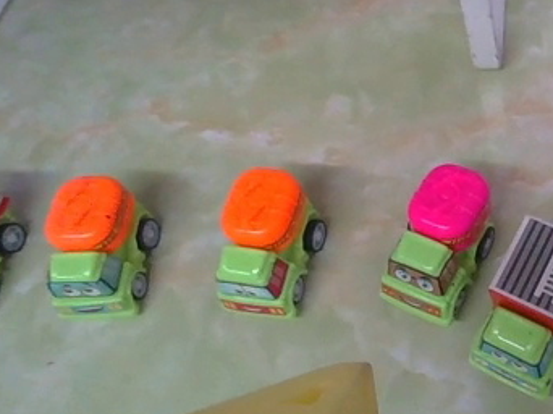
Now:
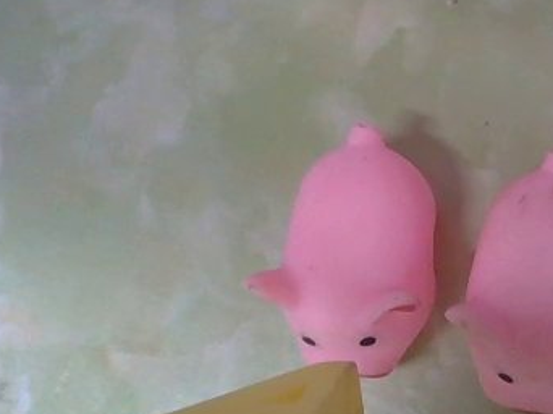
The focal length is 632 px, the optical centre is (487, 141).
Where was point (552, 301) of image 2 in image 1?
out of view
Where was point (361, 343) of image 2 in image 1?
out of view
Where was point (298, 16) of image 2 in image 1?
out of view
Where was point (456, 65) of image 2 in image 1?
out of view
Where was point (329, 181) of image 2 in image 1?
out of view
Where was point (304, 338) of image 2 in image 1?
out of view
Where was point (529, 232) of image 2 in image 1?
out of view
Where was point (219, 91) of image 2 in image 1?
out of view
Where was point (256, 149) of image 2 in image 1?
out of view
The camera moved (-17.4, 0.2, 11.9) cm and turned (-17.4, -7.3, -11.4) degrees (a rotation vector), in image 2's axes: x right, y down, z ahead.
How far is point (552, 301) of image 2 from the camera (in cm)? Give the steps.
Same point in image 1: out of view, so can't triangulate
Depth by eye ≈ 11.2 cm
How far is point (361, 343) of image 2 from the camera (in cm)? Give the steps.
Same point in image 1: out of view, so can't triangulate
Depth by eye ≈ 11.8 cm
